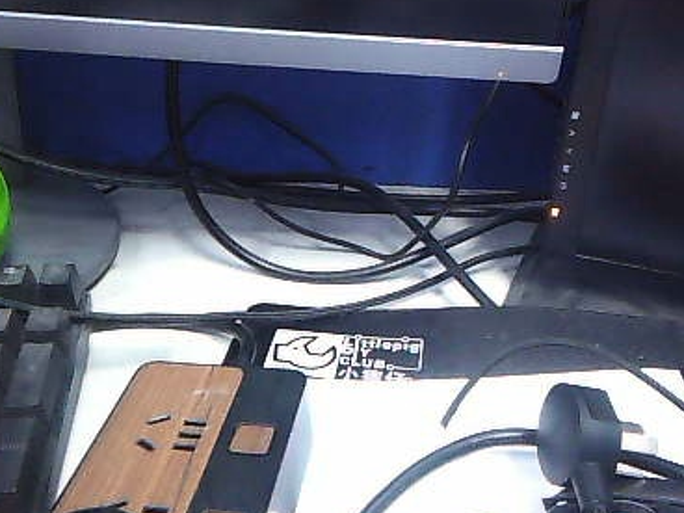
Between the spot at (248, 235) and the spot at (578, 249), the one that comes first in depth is the spot at (578, 249).
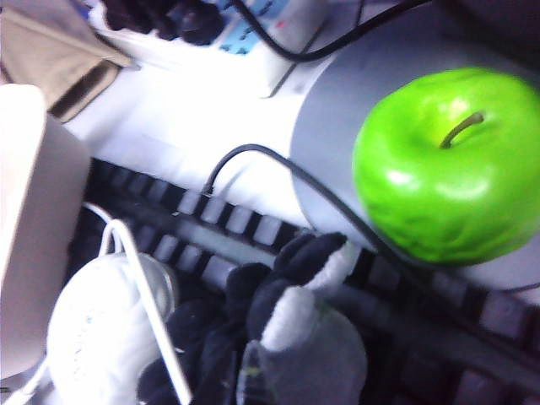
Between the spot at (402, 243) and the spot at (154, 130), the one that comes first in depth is the spot at (402, 243).
